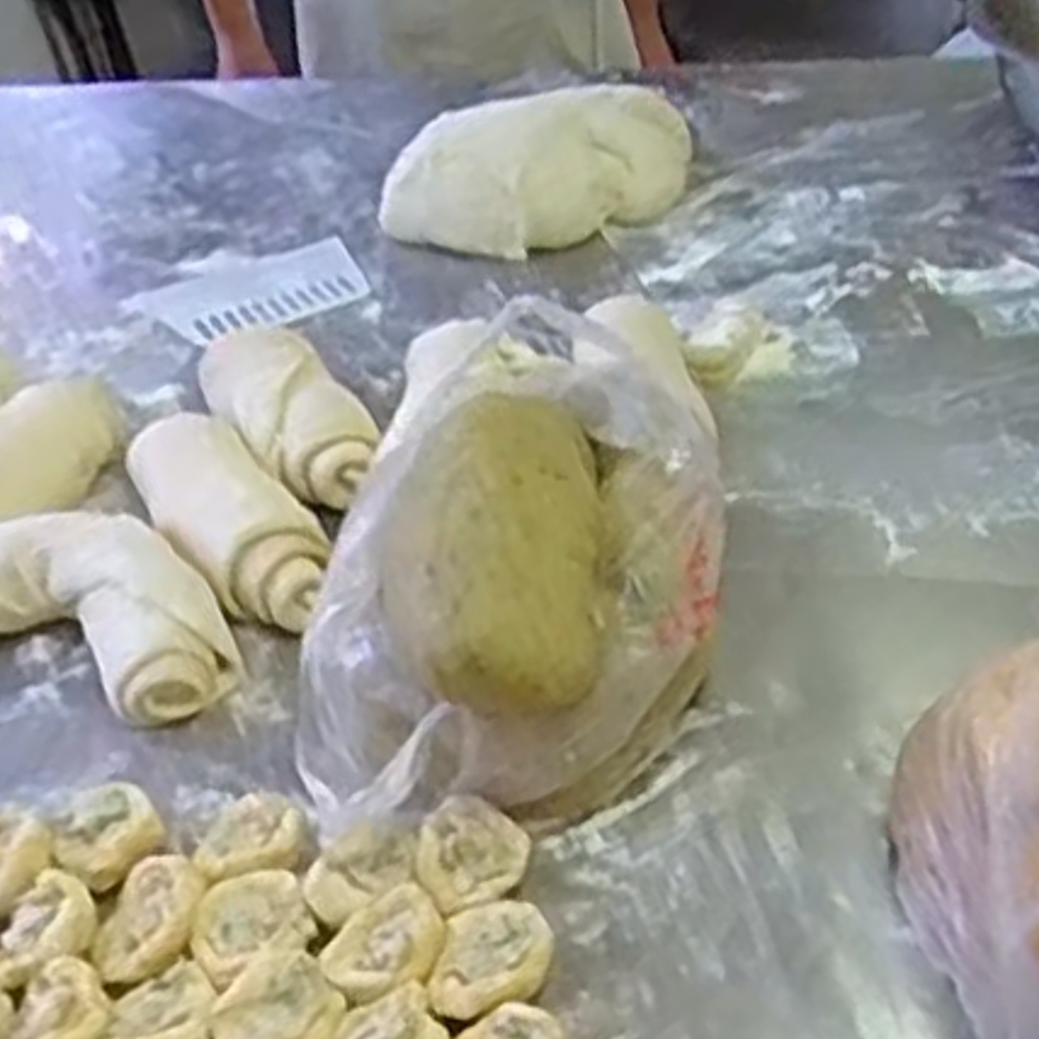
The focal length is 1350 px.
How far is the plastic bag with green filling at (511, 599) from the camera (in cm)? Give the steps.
Endpoints: (521, 297), (521, 821)
Physical size ≈ 25.2 cm
Size in the image = 821 - 297 = 524 px
Depth = focal length * physical size / size in the image = 1350 * 25.2 / 524 = 64.9 cm
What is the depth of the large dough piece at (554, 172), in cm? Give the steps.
Endpoints: (378, 204), (691, 146)
Physical size ≈ 26.4 cm
Size in the image = sqrt((691 - 378)^2 + (204 - 146)^2) = 318 px
Depth = focal length * physical size / size in the image = 1350 * 26.4 / 318 = 112.1 cm
